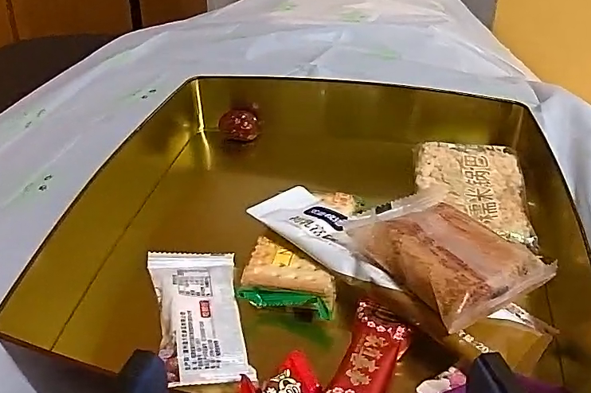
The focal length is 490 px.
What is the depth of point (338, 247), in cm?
25.9
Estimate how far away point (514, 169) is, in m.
0.319
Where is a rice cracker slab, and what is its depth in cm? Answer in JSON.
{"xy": [469, 178], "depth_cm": 31.4}
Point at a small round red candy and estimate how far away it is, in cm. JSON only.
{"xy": [240, 124], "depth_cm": 39.8}
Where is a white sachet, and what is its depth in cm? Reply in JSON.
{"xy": [303, 217], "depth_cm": 28.2}
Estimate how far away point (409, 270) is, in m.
0.226
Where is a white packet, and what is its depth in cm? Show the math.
Location: (195, 314)
Opposite edges: (160, 322), (239, 310)
Size in pixels = √((239 - 160)² + (322 - 310)²) = 80 px
Actual size ≈ 4.2 cm
Distance = focal length × actual size / size in pixels = 490 × 4.2 / 80 = 25.7 cm
